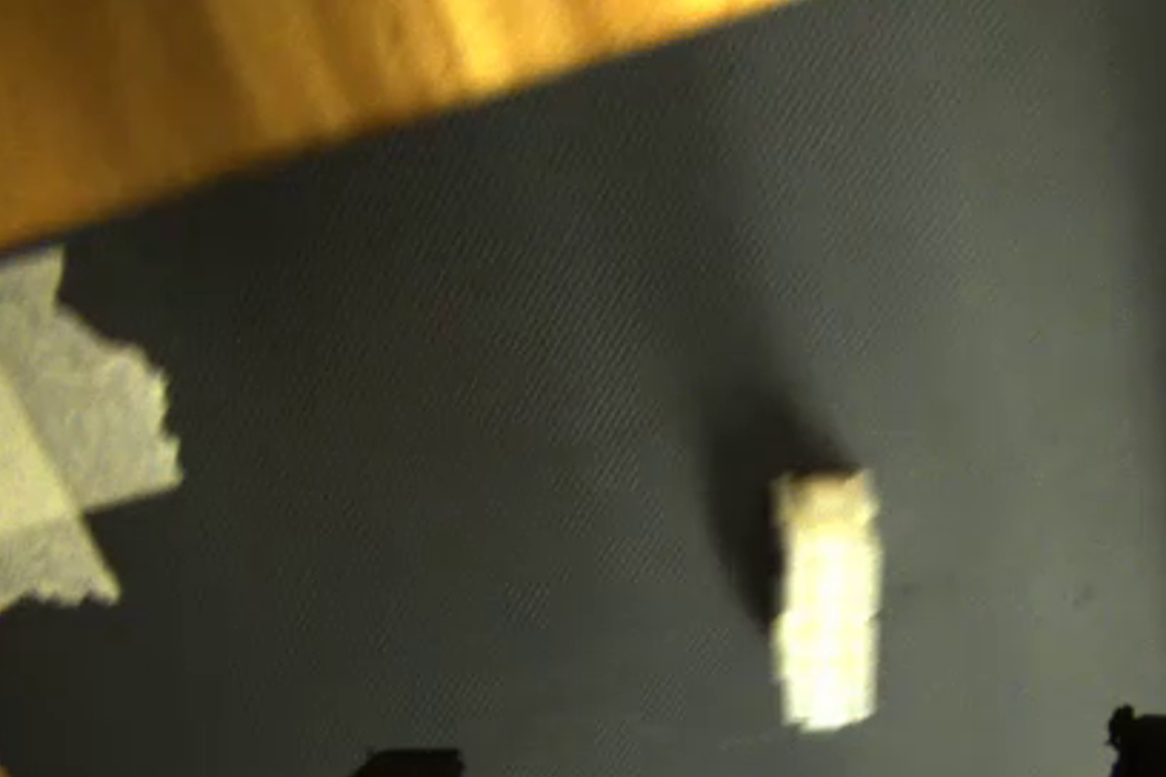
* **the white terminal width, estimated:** 1.4 centimeters
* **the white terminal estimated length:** 3.7 centimeters
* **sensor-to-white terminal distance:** 24.1 centimeters
